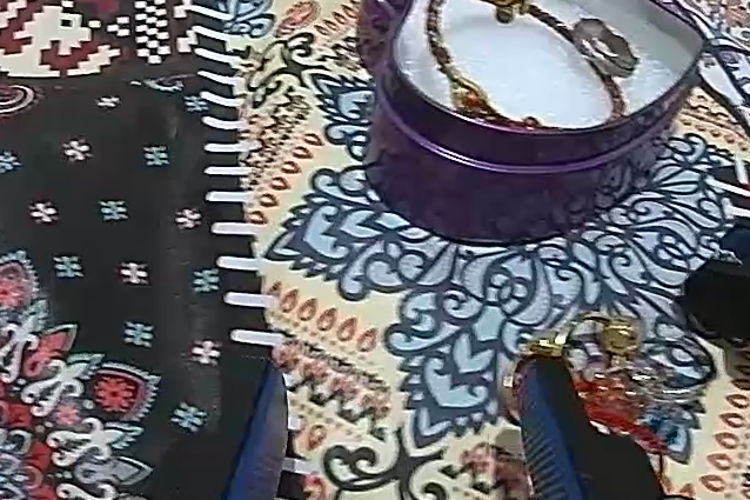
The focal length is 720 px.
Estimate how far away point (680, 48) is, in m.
0.20
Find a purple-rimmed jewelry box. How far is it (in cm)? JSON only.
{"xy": [466, 179], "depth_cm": 15.8}
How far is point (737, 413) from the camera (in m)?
0.14
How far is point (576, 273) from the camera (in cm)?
17.0
